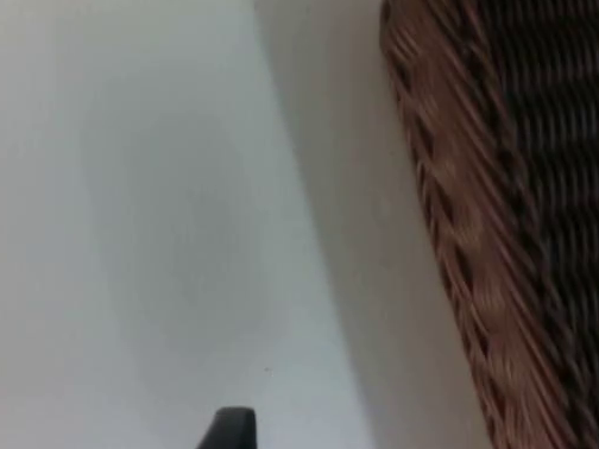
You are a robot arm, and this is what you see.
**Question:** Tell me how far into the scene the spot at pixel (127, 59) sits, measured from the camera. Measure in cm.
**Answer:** 25 centimeters

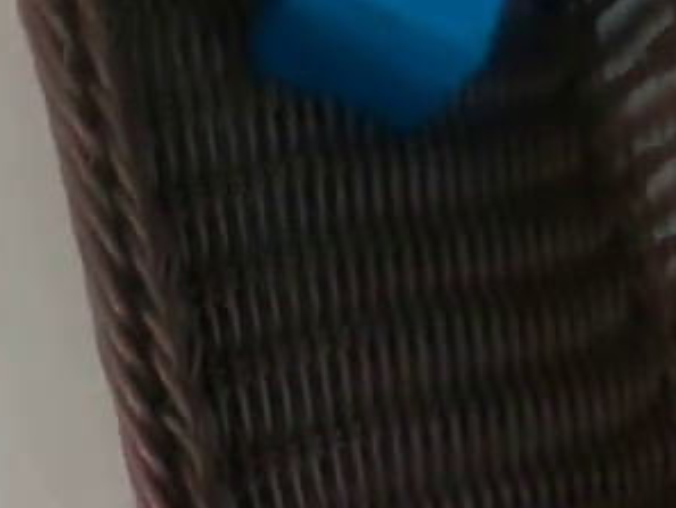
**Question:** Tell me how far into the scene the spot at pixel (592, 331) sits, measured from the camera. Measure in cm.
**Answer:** 39 centimeters

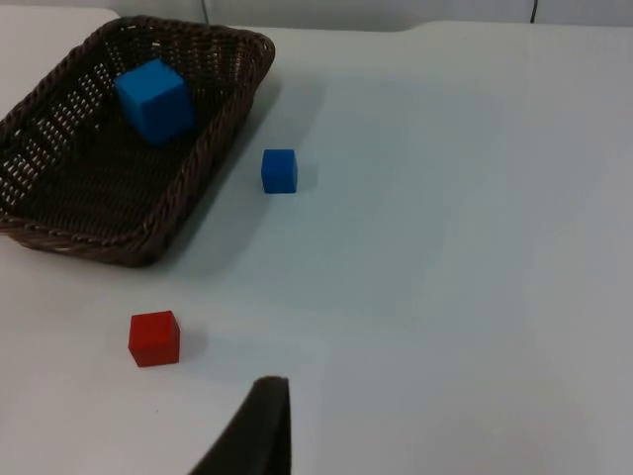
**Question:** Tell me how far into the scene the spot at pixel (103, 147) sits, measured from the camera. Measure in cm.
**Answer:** 60 centimeters

